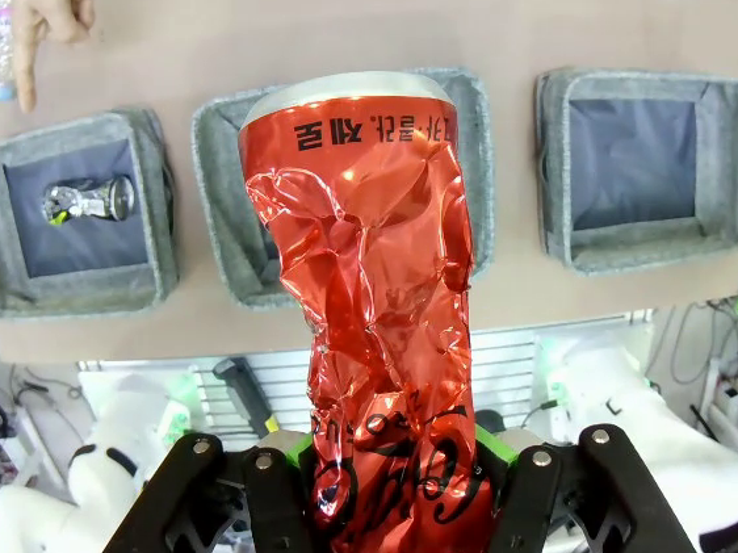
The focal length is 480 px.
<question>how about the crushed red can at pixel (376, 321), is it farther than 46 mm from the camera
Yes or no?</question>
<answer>Yes.</answer>
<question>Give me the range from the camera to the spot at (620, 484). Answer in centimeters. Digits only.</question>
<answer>9.0</answer>
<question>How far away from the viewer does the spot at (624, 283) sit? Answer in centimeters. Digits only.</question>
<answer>58.6</answer>
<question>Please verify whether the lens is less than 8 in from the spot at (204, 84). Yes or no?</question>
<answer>No.</answer>
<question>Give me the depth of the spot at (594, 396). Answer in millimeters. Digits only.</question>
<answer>679</answer>
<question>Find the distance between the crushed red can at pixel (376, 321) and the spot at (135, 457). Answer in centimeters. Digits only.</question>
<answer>70.1</answer>
